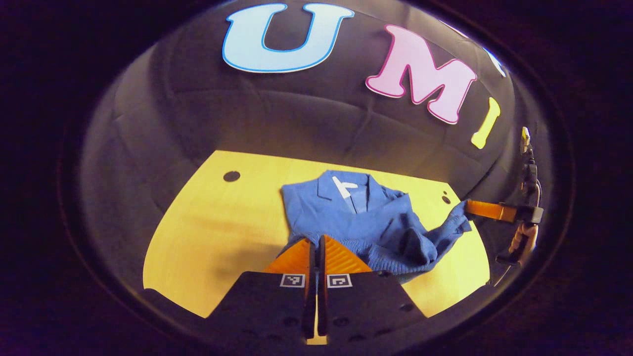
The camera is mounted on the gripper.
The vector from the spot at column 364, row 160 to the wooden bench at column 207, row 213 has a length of 54 cm.
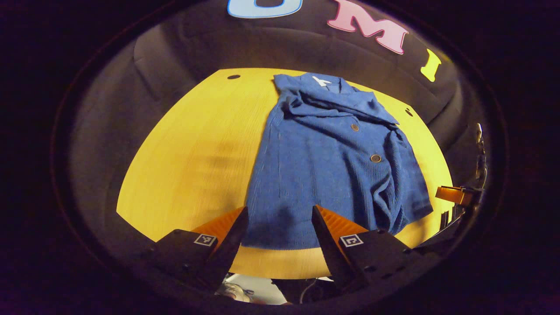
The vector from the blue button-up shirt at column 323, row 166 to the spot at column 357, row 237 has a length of 18 cm.
